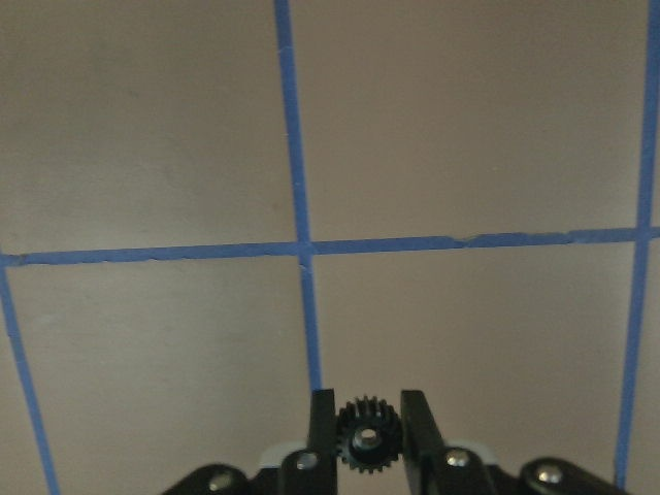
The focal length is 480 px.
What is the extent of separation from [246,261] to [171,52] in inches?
6.02

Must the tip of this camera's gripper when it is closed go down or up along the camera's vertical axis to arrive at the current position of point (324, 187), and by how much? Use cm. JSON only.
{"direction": "up", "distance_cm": 10.1}

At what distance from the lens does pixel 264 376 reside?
381mm

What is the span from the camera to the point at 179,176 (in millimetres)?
344

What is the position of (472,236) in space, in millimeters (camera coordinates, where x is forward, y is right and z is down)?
(344, 101, -8)

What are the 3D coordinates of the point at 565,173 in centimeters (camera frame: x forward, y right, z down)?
(33.0, 16.1, -5.1)

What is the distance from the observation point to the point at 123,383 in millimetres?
389

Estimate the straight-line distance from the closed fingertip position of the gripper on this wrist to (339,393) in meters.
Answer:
0.23

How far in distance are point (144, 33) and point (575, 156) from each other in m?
0.30

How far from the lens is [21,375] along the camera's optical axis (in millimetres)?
392

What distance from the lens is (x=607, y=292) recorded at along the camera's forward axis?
1.146 ft

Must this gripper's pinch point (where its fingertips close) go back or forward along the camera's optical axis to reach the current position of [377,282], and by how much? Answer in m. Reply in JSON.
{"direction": "forward", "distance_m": 0.196}

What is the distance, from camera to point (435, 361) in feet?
1.21

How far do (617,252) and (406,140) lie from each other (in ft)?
0.56

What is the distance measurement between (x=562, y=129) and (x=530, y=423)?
0.23 m

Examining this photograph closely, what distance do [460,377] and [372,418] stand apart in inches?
9.60

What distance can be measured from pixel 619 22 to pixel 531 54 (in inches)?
2.25

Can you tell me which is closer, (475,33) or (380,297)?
(475,33)

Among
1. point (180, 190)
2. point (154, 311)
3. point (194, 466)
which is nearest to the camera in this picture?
point (180, 190)

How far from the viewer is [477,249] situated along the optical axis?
13.64 inches

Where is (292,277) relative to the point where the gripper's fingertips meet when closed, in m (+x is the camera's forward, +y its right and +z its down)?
(0.199, -0.042, -0.035)

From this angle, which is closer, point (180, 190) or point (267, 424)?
point (180, 190)

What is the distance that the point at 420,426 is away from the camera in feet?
0.43

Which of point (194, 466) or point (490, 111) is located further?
point (194, 466)

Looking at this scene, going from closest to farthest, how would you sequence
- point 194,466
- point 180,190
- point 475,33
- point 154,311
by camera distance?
point 475,33 → point 180,190 → point 154,311 → point 194,466

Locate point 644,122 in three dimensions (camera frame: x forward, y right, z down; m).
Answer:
(0.319, 0.208, -0.084)

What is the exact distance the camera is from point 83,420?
0.40 m
